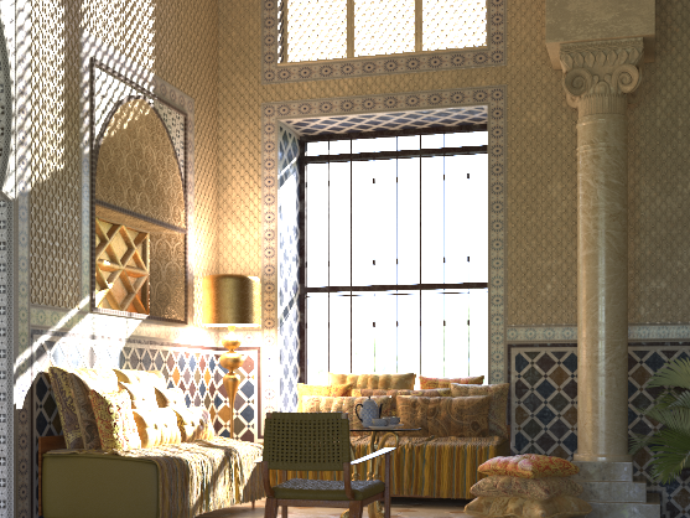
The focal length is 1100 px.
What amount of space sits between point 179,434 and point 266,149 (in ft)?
15.8

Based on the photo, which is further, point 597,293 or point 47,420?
point 597,293

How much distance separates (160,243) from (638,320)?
5.95 metres

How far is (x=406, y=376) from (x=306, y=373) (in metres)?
2.09

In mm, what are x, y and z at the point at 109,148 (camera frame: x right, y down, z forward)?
(-2550, -1185, 12108)

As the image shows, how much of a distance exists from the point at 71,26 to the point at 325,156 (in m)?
5.04

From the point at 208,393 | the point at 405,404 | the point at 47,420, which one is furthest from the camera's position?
the point at 208,393

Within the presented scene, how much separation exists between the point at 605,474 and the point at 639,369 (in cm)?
160

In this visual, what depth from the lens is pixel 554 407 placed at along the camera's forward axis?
44.5 feet

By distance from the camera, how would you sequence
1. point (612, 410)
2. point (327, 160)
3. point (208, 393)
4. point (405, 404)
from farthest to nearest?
1. point (327, 160)
2. point (208, 393)
3. point (405, 404)
4. point (612, 410)

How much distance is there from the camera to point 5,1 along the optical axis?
10340mm

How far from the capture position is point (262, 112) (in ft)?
49.4

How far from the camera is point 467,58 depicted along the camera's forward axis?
1438 centimetres

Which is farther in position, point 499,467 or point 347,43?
point 347,43

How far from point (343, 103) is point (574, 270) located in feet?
12.3

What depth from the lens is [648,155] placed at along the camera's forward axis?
44.7 feet

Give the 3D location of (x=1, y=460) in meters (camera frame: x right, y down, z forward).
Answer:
(-3.16, 1.85, 9.95)

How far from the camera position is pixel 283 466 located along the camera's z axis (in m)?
7.73

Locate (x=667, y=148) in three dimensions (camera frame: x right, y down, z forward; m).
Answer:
(3.91, -1.33, 13.58)

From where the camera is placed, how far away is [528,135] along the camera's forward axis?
14.1 meters

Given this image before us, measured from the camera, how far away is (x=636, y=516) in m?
11.9

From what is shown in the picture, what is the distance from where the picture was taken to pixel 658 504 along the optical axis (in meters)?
11.9
